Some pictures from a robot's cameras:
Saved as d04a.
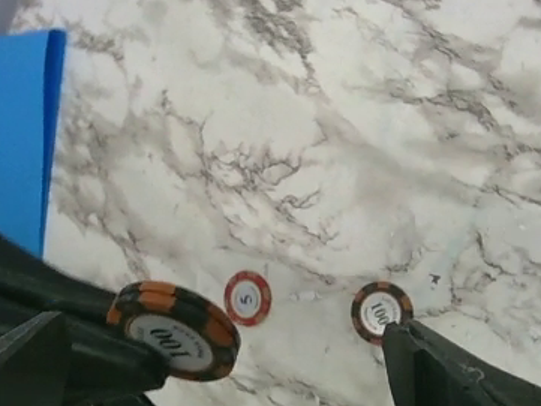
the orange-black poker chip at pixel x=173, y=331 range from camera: 16.3 cm.
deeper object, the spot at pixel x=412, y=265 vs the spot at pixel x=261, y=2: The spot at pixel x=261, y=2.
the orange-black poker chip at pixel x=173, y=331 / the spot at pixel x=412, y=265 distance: 22.5 cm.
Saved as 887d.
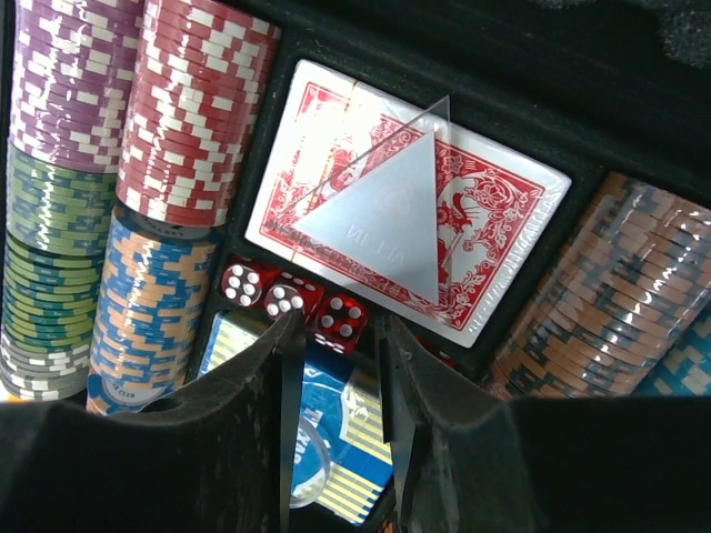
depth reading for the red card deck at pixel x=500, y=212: 13.4 cm.
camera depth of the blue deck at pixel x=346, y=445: 17.5 cm.
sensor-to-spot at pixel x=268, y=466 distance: 9.6 cm.
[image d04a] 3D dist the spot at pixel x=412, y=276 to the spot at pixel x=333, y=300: 5.6 cm.
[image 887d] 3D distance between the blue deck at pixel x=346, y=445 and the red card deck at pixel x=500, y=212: 10.9 cm.
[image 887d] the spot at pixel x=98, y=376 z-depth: 18.7 cm.
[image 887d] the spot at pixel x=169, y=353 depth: 17.1 cm.
